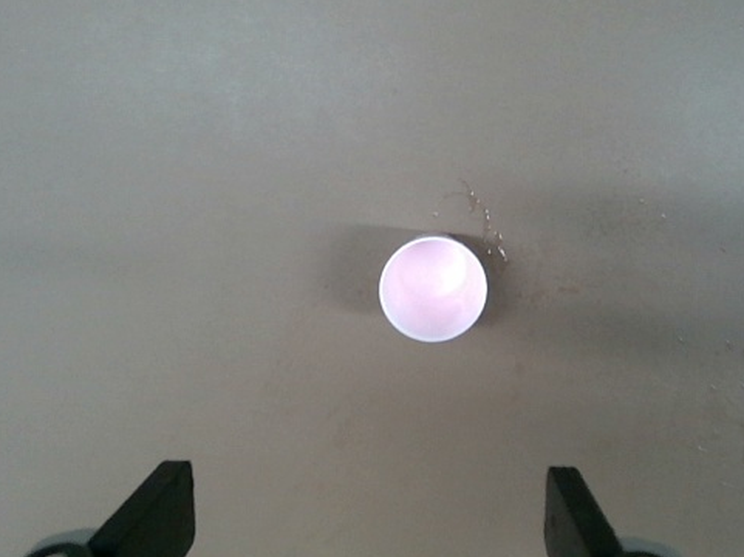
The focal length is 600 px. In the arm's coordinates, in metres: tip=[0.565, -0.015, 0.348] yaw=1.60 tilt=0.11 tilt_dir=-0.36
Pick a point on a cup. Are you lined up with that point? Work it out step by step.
Cup: at (435, 290)
Where the gripper would land: (413, 270)
Error right in the image: about 0.017 m
Error up in the image: about -0.018 m
Image right, in the arm's axes = (cos(yaw), sin(yaw)) = (cos(1.60), sin(1.60)) = (-0.029, 1.000)
Image up, in the arm's axes = (-sin(yaw), cos(yaw)) = (-1.000, -0.029)
Move = error right * image right + error up * image up = 0.017 * (-0.029, 1.000) + (-0.018) * (-1.000, -0.029) = (0.018, 0.018) m
Goal = tip + move = (0.565, -0.015) + (0.018, 0.018) = (0.583, 0.003) m
Distance to move = sqrt(0.018^2 + 0.018^2) = 0.025 m
Lined up (within 0.02 m)? 0.025 >= 0.02, so no
